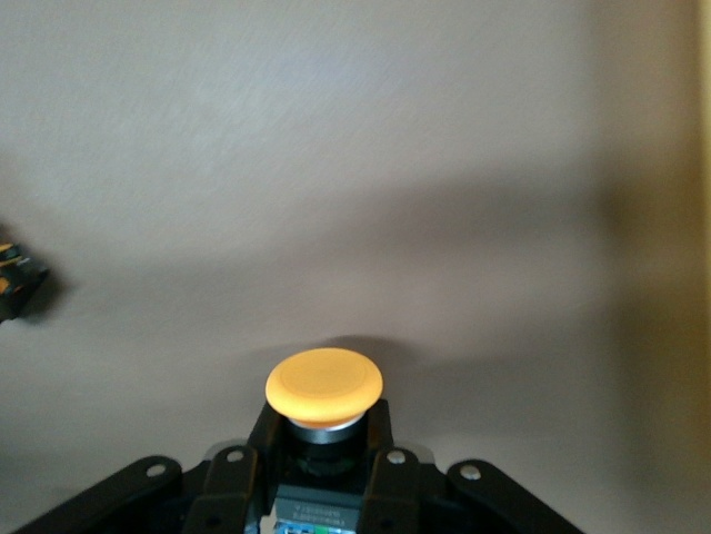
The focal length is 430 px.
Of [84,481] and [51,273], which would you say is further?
[84,481]

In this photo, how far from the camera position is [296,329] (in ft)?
0.593

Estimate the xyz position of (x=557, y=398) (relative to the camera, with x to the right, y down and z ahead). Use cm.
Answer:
(8.1, 5.3, 17.3)

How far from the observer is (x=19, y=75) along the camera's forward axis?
0.168m

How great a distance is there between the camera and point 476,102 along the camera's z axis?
150 millimetres

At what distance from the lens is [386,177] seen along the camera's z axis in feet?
0.525

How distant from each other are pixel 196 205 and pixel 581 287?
0.501 feet

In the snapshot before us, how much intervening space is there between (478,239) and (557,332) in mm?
48

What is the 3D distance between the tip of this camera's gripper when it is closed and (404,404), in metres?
0.037

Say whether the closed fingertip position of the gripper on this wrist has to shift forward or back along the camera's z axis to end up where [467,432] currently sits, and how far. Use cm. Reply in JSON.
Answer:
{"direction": "forward", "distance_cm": 1.9}

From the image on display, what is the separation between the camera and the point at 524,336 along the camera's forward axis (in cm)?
16.9

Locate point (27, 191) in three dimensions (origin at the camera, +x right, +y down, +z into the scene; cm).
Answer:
(-14.0, -3.3, 18.0)

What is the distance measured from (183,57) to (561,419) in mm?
205

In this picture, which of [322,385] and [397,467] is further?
[322,385]

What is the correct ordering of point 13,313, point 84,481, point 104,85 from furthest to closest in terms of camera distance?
point 84,481
point 13,313
point 104,85

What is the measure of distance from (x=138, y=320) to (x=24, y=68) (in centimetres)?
10.9

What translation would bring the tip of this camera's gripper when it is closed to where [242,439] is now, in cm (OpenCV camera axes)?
(-4.2, 1.9, 3.3)

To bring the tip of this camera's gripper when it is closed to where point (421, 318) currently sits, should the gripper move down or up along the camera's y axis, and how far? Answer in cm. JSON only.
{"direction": "up", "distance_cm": 4.0}

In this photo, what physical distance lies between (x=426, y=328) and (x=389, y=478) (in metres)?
0.075

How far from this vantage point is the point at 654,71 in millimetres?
138

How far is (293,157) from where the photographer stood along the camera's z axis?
0.531 ft

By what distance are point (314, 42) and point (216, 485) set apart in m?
0.142

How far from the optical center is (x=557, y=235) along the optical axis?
0.157 meters

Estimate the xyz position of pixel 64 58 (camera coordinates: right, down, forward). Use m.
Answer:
(-0.113, -0.081, 0.164)

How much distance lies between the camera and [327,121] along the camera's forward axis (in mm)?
157

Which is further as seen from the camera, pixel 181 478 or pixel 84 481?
pixel 84 481

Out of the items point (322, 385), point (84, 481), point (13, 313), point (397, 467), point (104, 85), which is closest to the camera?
point (397, 467)
